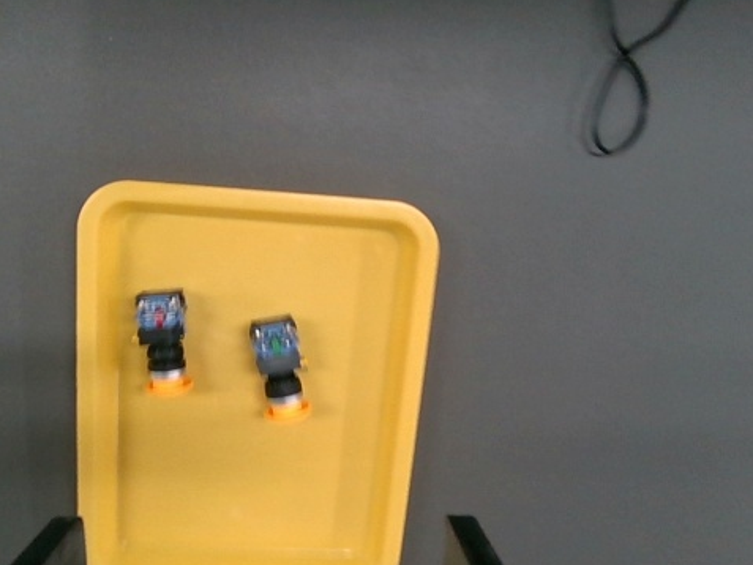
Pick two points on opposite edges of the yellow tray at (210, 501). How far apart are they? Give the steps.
Real size ≈ 26.6 cm
Edges: (77, 386), (420, 394)
Size in the image = sqrt((420 - 77)^2 + (394 - 386)^2) = 343 px
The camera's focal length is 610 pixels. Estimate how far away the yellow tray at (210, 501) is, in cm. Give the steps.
Depth = focal length * real size / size in the image = 610 * 26.6 / 343 = 47.3 cm
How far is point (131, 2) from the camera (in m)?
0.435
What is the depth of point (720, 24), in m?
0.463
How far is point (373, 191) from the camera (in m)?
0.476
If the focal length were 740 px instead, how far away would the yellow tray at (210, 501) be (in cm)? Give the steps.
Depth = focal length * real size / size in the image = 740 * 26.6 / 343 = 57.4 cm
